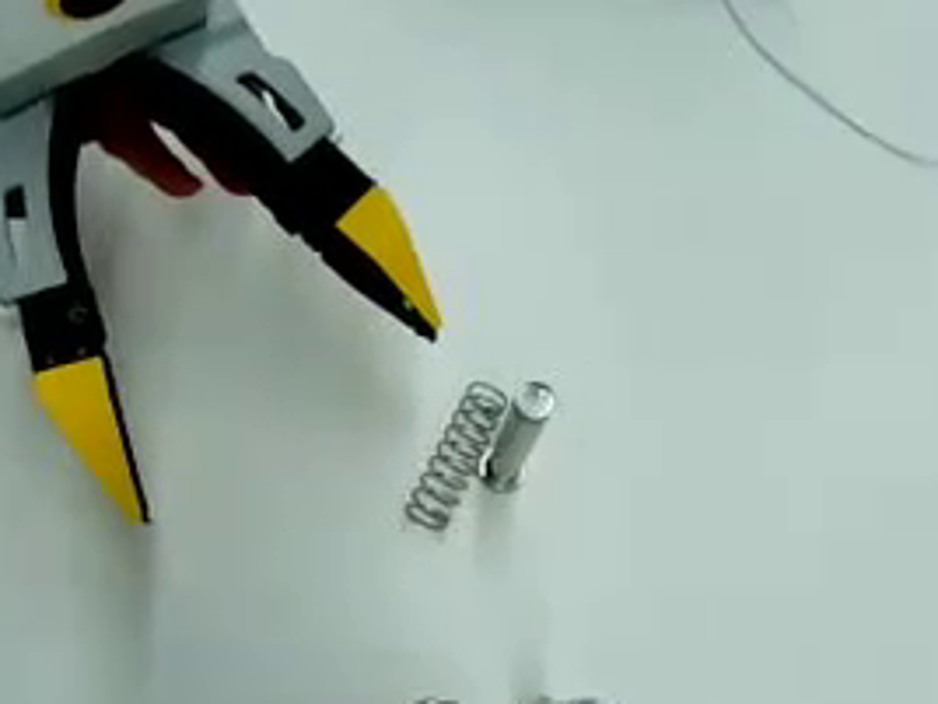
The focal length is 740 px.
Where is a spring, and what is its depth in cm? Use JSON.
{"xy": [467, 436], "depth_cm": 25.7}
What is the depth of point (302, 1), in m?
0.361
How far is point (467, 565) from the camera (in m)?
0.237
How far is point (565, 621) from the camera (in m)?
0.232
